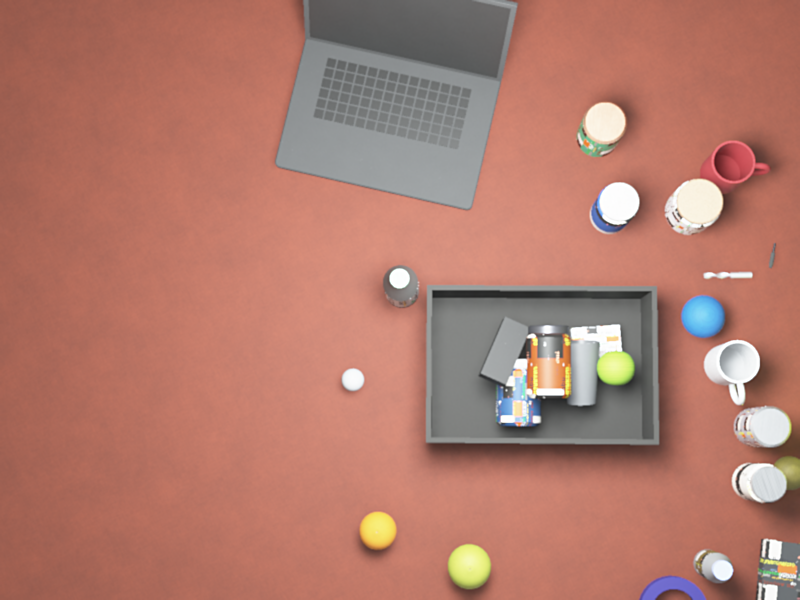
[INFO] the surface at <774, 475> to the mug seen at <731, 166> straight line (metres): 0.55
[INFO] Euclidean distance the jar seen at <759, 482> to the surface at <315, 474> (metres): 0.74
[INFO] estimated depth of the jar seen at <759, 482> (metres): 2.05
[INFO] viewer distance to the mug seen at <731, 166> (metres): 2.23
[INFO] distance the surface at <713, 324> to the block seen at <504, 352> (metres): 0.36
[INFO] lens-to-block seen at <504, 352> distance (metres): 2.10
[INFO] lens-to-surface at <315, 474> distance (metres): 2.20
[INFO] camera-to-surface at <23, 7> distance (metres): 2.30
